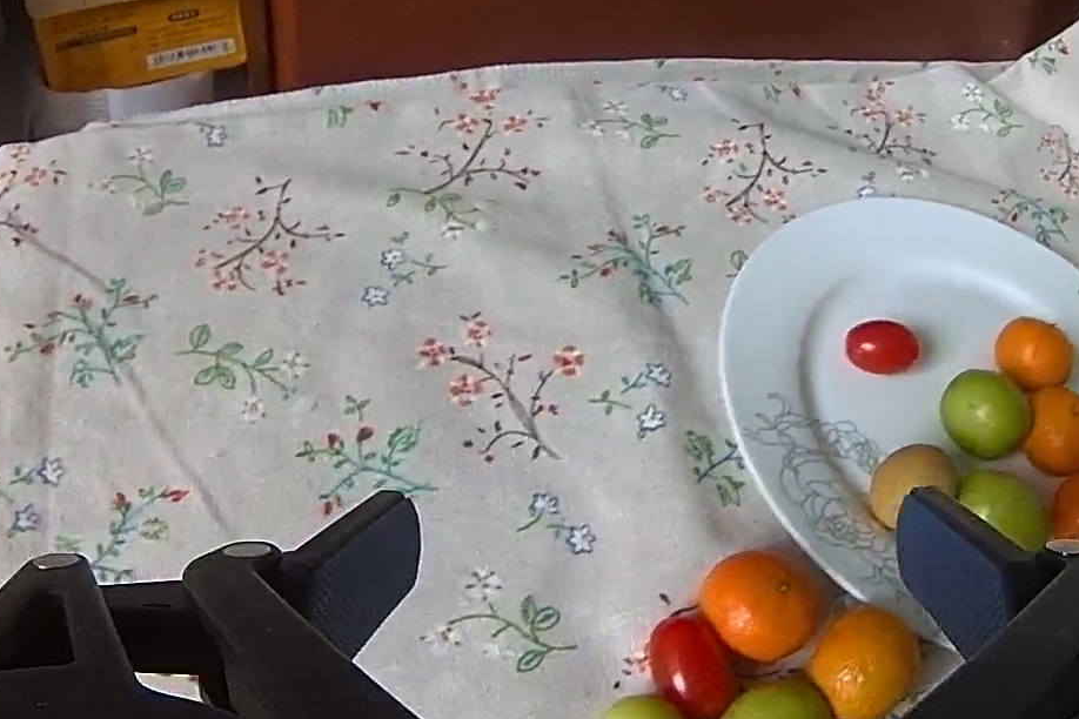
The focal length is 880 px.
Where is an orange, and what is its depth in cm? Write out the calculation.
Position in the image: (761, 600)
Opposite edges: (719, 635), (804, 571)
Size in pixels = √((804 − 719)² + (635 − 571)²) = 106 px
Real size ≈ 2.9 cm
Depth = focal length × real size ÷ size in pixels = 880 × 2.9 ÷ 106 = 24.1 cm
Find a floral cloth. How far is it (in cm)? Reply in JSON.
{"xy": [219, 324], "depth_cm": 27.2}
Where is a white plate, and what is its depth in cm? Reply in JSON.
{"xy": [812, 421], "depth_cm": 29.1}
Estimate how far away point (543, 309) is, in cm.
30.6
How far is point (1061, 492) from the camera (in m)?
0.278
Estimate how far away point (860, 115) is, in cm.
42.9
